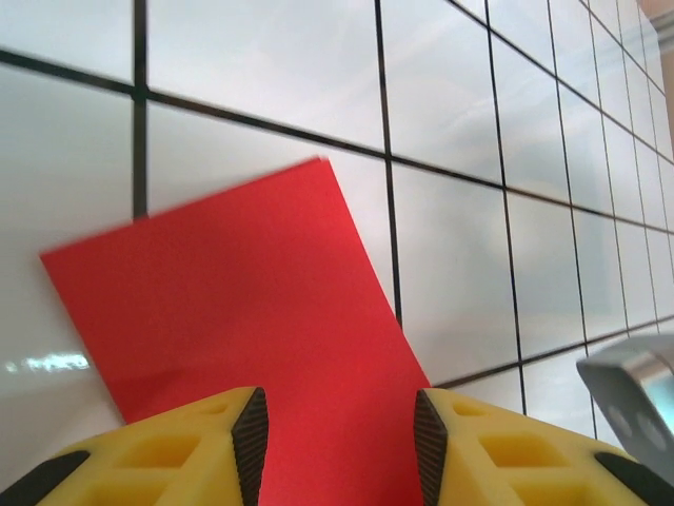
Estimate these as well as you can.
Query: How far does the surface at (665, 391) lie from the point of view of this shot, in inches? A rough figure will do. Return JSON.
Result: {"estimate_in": 4}
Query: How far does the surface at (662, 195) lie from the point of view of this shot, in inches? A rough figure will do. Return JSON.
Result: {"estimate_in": 20}
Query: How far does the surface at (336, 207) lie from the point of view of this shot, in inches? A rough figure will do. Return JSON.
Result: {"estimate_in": 6}
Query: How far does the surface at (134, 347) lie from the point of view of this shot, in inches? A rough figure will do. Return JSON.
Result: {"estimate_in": 4}
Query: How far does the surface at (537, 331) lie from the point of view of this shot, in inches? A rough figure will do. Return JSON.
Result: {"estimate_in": 10}
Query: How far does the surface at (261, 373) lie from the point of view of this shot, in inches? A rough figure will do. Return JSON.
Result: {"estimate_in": 5}
